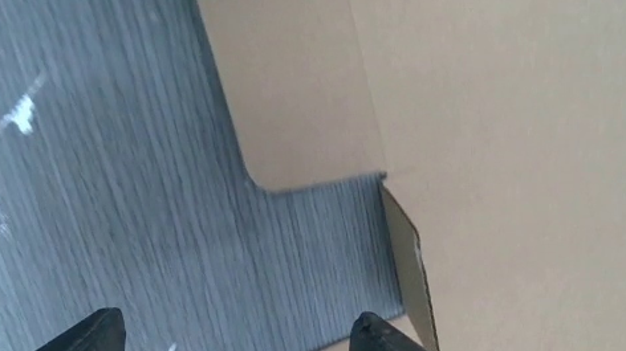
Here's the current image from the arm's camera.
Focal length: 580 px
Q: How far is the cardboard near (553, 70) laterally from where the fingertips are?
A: Right by 12.9 centimeters.
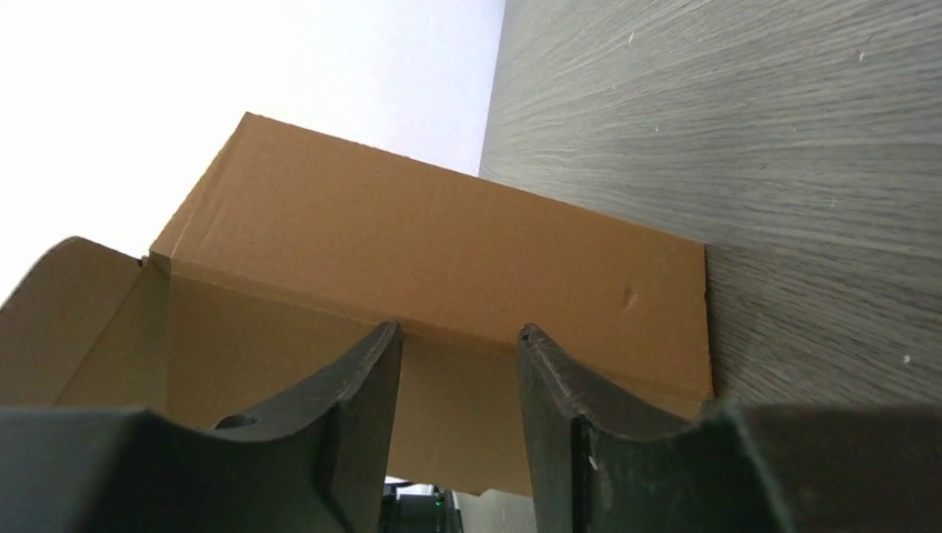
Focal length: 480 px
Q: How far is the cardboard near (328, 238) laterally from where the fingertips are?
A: Left by 4.0 centimeters.
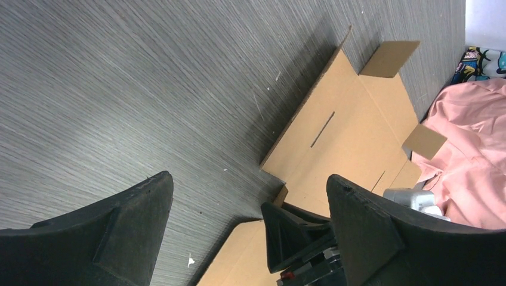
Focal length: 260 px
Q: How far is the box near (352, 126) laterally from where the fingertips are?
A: Right by 15.6 centimeters.
